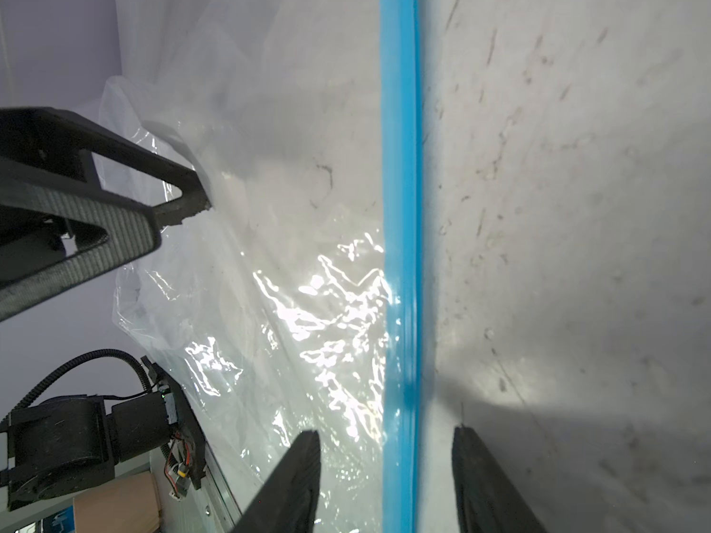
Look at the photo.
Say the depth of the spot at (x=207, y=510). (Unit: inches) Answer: 15.4
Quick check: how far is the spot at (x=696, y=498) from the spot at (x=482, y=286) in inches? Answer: 2.2
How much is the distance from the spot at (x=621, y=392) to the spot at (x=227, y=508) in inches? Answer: 14.7
